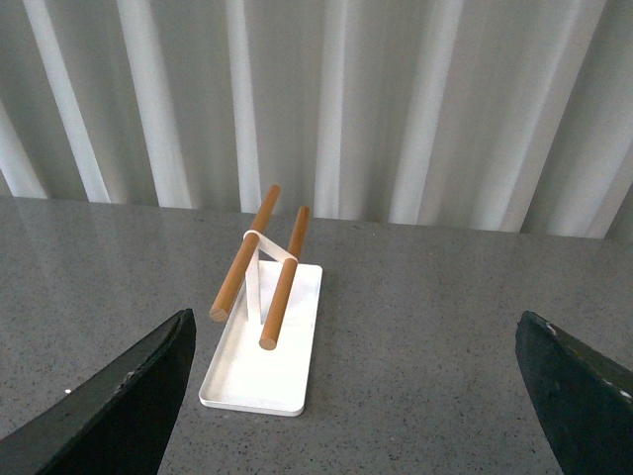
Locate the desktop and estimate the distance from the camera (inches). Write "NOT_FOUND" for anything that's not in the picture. [425, 336], 19.1 inches
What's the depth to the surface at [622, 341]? Its depth is about 19.5 inches.
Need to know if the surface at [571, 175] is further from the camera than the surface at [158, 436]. Yep
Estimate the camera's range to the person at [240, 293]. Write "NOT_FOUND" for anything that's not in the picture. NOT_FOUND
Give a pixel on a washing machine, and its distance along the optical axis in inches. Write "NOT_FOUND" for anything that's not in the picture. NOT_FOUND
